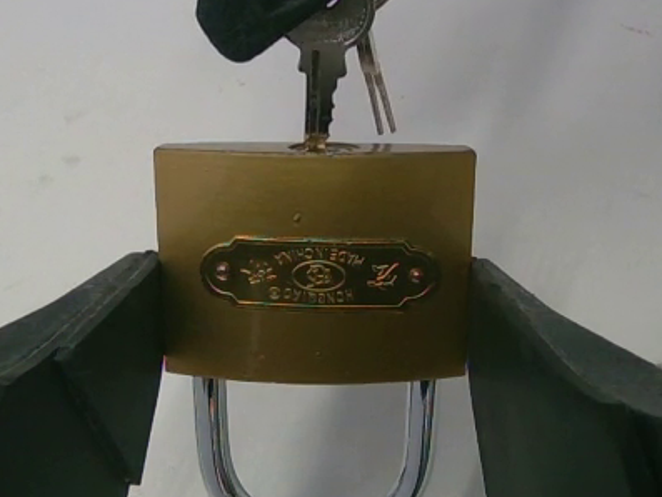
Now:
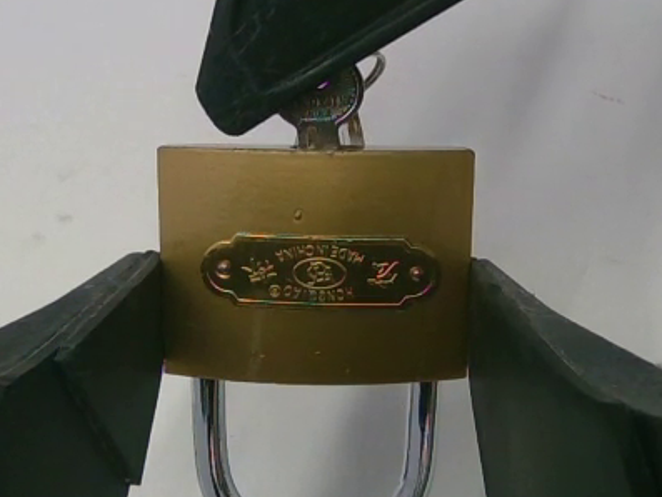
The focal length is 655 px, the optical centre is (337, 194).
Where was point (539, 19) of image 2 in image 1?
out of view
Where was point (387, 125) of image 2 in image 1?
[403, 62]
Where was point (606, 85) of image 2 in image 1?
[633, 18]
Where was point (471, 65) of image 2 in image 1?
[490, 1]
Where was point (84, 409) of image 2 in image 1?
on the gripper
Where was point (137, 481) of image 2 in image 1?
on the gripper
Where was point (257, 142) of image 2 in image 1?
[268, 81]
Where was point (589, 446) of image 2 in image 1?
on the gripper
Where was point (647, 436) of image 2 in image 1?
on the gripper
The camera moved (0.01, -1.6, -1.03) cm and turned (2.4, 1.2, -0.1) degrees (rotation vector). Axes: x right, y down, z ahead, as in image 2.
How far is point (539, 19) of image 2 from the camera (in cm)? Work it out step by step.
Match in image 1: out of view, so can't triangulate
Estimated depth ≈ 37.0 cm
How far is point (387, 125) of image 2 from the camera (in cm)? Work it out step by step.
Match in image 1: (403, 62)
Lens distortion: small
Without the rotation = (403, 62) rotated by (-2.4, -1.2, 0.1) degrees = (389, 91)
Parallax in y = 91 - 125 = -34 px
Pixels from centre = 91 - 194 = -103 px
Depth = (focal length × move down - pixels from centre × move ahead) / parallax = (655 × (-1.6) - (-103) × (-1.03)) / (-34) = (-1048 - 106.09) / (-34) = -1154.09 / (-34) = 33.9 cm
